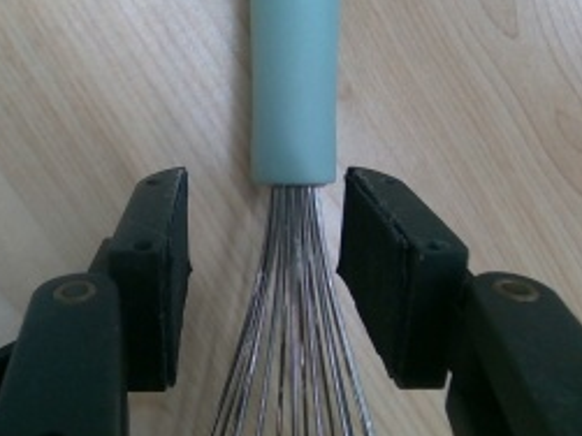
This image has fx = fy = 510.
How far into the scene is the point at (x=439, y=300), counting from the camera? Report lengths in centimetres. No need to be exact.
8
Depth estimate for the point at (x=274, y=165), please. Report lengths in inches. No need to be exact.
5
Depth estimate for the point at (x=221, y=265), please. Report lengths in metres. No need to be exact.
0.15
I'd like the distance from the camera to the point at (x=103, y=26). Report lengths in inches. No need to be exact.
5
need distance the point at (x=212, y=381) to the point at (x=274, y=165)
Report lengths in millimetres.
74
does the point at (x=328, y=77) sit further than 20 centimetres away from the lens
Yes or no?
No
